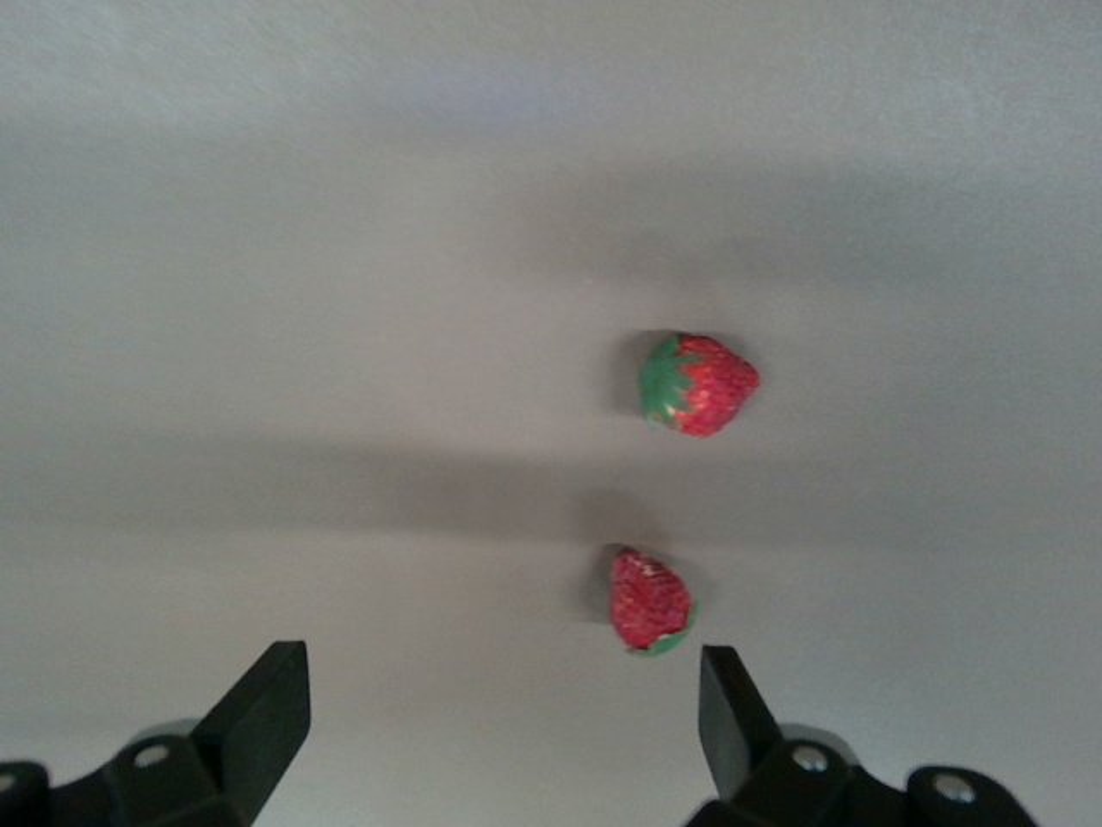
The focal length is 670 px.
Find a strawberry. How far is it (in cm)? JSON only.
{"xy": [694, 383], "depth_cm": 19.2}
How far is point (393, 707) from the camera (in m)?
0.277
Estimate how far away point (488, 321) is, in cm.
20.9
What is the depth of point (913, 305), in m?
0.210
